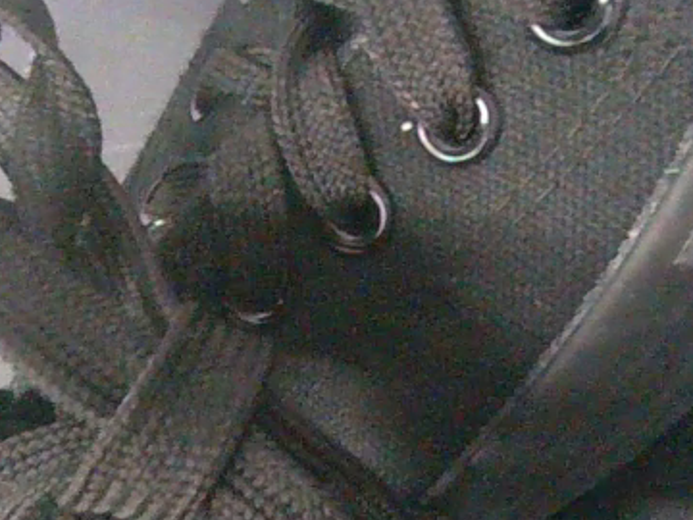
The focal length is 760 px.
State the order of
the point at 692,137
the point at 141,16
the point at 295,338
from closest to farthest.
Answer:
the point at 692,137 < the point at 295,338 < the point at 141,16

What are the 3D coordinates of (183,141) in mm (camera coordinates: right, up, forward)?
(-22, 16, 103)

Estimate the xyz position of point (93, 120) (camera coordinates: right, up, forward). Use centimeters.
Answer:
(-2.8, 1.5, 8.7)

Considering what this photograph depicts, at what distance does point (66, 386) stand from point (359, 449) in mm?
36

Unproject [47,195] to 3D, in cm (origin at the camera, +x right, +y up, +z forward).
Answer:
(-3.3, 0.7, 8.4)

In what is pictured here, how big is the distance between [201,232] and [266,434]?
0.98 inches

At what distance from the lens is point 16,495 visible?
8.1 cm

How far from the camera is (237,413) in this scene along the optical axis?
7.5cm

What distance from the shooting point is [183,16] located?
0.190 meters

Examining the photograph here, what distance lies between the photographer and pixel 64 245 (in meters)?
0.085

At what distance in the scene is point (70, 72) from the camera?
0.279ft

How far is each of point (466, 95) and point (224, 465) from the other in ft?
0.149

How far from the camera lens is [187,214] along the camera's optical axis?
9.0cm

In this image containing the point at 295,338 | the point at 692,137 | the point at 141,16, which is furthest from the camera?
the point at 141,16

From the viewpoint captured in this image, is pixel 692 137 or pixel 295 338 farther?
pixel 295 338

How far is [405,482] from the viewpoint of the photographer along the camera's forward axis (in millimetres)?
89

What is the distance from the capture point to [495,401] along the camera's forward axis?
8.4 cm

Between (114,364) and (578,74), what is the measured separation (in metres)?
0.055

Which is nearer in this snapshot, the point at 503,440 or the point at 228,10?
the point at 503,440

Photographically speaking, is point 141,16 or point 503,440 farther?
point 141,16

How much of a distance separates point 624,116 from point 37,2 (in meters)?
0.067

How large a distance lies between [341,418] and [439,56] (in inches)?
1.72

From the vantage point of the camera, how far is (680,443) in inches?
3.86
